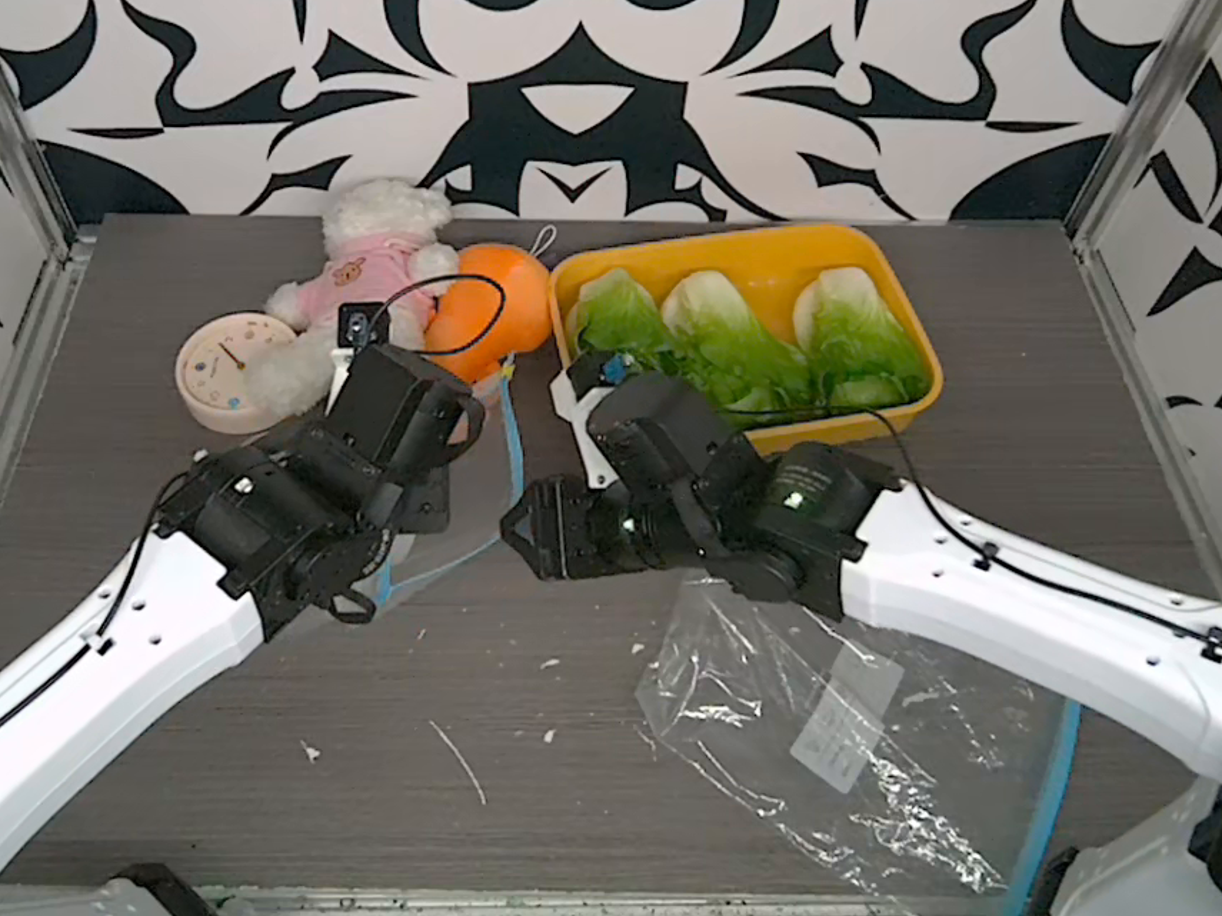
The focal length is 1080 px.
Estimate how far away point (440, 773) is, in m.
0.86
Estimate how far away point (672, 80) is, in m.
1.14
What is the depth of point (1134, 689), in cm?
46.2
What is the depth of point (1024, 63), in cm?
112.9
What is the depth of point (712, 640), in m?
0.88
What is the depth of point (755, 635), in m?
0.91
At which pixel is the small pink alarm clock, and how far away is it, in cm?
(213, 387), 105.1 cm
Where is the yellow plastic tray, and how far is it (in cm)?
(799, 325), 108.2 cm
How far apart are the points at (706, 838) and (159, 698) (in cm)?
51.6
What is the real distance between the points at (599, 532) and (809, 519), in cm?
16.2
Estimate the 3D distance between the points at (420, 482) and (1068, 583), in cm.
32.1
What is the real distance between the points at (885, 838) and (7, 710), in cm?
65.5
